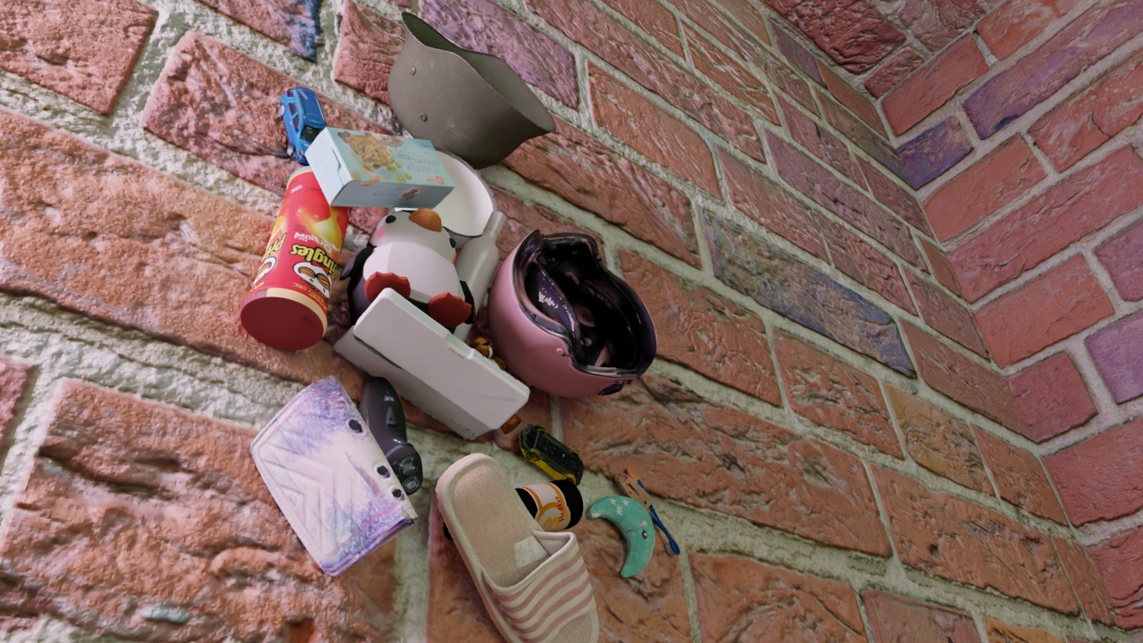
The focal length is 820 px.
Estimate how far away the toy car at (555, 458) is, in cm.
104.0
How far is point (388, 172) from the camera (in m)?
0.95
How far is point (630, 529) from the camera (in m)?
1.04
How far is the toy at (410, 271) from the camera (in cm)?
97.4
